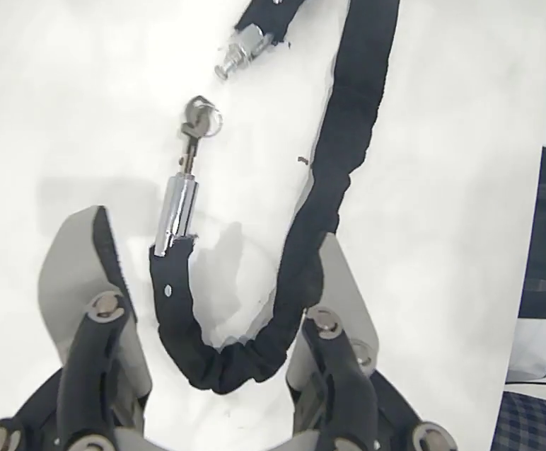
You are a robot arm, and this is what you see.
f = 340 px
Camera-wise, the spot at pixel (530, 213) or the spot at pixel (265, 355), which is closer? Answer in a sentence.
Answer:
Between the spot at pixel (530, 213) and the spot at pixel (265, 355), the one that comes first in depth is the spot at pixel (265, 355).
dist the spot at pixel (82, 338) to the shiny lock cylinder @ (177, 208)? A rough figure will do. Answer in a sentence.
Answer:
The distance from the spot at pixel (82, 338) to the shiny lock cylinder @ (177, 208) is 13 cm.
What's the as-the-crow-flies distance from the key @ (198, 119) to the spot at pixel (213, 283)? A rough figure will do. Answer in a sentence.
Answer:
The estimated distance from the spot at pixel (213, 283) to the key @ (198, 119) is 10 cm.
Is the key @ (198, 119) less than 10 cm out from the lens?
Answer:
No
Compute the depth of the shiny lock cylinder @ (177, 208) in camera coordinates. A rough figure will do. Answer in a sentence.
Answer:
Along the camera's viewing axis, the shiny lock cylinder @ (177, 208) is 19 cm out.
In terms of distance to the camera, which is greater: the spot at pixel (82, 338) or the spot at pixel (281, 175)? Answer in a sentence.
Answer:
Checking the spot at pixel (82, 338) against the spot at pixel (281, 175), the farther from the camera turns out to be the spot at pixel (281, 175).
